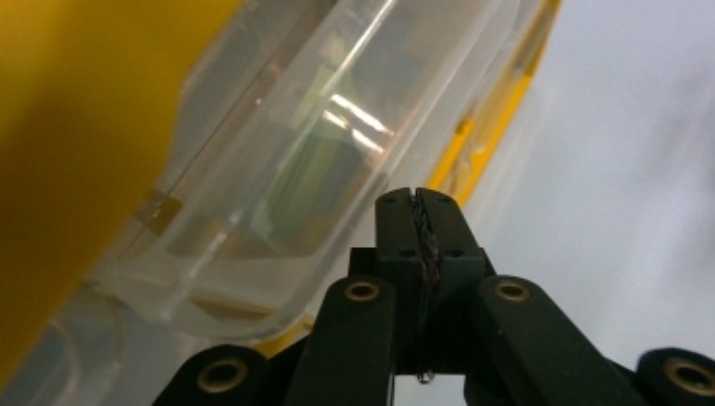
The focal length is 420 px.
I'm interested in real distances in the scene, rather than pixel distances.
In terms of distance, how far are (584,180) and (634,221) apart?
1.89 inches

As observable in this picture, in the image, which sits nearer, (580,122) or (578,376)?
(578,376)

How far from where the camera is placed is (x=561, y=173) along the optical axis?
0.337 m

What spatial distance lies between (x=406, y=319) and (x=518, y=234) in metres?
0.270

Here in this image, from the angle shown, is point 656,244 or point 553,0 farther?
point 656,244

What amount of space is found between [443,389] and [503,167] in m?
0.182

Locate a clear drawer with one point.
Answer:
[283,173]

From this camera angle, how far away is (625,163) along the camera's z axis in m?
0.331

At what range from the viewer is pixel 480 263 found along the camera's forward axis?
8.1cm

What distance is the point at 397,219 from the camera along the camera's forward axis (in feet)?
0.343

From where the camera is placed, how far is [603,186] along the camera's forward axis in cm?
32.8

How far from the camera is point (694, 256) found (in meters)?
0.302

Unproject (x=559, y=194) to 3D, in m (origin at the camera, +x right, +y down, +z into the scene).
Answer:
(0.163, -0.007, 0.332)

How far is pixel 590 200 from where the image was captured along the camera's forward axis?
32.7 centimetres

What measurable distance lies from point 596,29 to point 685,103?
99 mm

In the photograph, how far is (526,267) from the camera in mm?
318

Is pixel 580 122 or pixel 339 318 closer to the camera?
pixel 339 318

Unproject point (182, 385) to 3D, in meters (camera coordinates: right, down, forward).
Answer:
(-0.024, 0.025, 0.057)
